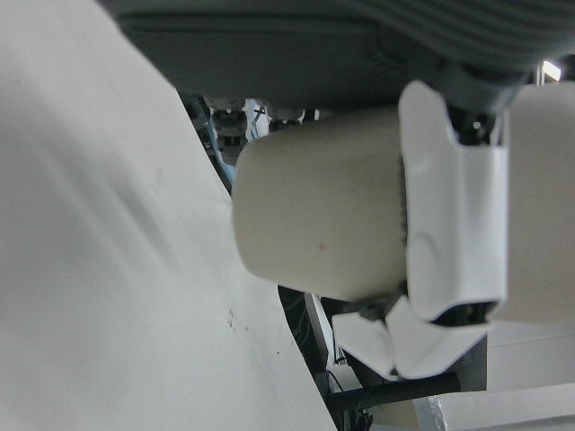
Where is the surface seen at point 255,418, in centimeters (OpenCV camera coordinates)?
(-3.6, 22.0, 44.5)

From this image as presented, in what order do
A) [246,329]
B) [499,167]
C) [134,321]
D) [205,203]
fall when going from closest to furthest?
[499,167]
[134,321]
[205,203]
[246,329]

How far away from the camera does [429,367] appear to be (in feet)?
0.300

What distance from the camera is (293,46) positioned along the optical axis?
79 millimetres

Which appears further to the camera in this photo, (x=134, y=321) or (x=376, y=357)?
(x=134, y=321)

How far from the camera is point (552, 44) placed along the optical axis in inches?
2.43

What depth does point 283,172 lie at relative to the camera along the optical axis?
0.369 feet

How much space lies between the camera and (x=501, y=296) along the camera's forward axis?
0.254 feet

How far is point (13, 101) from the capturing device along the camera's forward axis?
0.226 metres

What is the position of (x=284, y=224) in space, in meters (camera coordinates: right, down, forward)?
(-0.001, 0.003, 0.112)

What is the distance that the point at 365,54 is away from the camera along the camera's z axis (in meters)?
0.080

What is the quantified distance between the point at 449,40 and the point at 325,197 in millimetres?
50

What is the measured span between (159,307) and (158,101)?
0.192m

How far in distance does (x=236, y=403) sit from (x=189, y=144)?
0.873 feet

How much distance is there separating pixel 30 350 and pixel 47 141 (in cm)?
11.8

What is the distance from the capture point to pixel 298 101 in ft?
0.319

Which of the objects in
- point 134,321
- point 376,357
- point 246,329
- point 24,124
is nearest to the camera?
point 376,357

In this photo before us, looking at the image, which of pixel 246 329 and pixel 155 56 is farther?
pixel 246 329

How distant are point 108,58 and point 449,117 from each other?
12.51 inches

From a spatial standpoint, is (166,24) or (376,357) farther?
(376,357)

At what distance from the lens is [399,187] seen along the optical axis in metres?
0.097

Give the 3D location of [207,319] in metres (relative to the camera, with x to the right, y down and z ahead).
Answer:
(-0.076, 0.098, 0.386)

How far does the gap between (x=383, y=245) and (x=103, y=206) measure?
234 millimetres
